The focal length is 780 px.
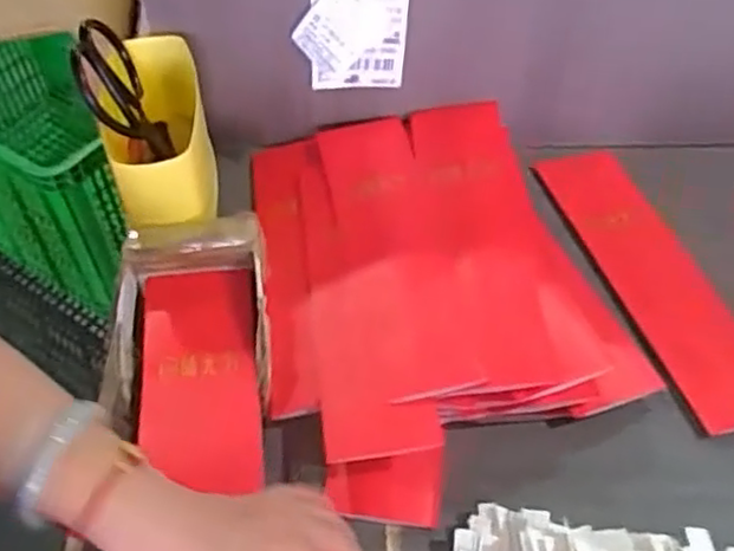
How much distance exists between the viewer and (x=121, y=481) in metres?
0.381

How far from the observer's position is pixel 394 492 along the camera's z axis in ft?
1.735

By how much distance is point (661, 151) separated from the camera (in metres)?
0.727

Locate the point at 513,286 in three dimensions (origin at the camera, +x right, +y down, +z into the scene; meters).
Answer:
(0.106, 0.008, 0.569)

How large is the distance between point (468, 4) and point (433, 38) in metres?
0.040

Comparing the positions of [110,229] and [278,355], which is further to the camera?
[110,229]

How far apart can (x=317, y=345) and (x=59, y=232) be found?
0.748 meters

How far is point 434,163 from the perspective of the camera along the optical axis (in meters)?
0.637

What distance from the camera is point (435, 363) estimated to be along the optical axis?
525 millimetres

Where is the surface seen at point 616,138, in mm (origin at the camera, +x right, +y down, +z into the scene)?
(225, -123, 713)

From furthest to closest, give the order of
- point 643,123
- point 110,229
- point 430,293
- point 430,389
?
point 110,229
point 643,123
point 430,293
point 430,389

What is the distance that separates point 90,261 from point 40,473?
0.847 m

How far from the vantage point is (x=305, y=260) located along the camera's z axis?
609 millimetres

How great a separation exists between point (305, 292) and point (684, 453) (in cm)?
28.9

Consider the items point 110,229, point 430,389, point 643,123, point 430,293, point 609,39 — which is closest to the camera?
point 430,389

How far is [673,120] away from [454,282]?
0.268 metres

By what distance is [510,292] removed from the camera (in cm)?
56.5

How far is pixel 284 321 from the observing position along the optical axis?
1.876 feet

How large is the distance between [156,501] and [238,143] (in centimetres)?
41.5

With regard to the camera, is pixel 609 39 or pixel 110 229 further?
pixel 110 229

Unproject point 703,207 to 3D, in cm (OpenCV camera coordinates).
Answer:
(29.4, -5.9, 69.3)

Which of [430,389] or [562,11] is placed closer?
[430,389]

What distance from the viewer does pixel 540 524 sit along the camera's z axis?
0.470 metres
